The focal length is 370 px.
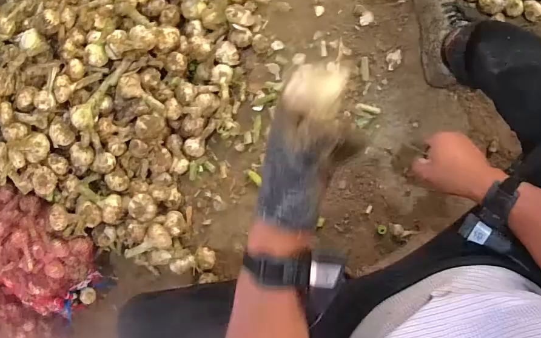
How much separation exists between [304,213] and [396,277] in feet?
0.561

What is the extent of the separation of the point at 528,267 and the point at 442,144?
0.197m

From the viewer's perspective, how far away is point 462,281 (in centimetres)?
35.9

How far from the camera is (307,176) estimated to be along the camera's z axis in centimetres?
31.8

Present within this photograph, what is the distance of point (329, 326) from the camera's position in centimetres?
42.7

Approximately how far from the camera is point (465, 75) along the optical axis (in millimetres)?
566

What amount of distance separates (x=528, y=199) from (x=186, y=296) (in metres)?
0.434

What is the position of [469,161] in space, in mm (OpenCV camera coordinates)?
(245, -8, 416)

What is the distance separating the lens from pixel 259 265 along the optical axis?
34.9 centimetres

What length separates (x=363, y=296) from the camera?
0.426 meters

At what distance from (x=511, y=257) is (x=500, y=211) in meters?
0.058

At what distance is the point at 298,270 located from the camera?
347 mm

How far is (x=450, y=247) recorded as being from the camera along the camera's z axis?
1.330 feet

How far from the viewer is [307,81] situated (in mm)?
350

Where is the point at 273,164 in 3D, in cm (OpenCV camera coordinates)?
(0.3, -0.4, 34.6)

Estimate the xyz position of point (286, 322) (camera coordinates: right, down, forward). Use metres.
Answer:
(0.015, 0.152, 0.345)
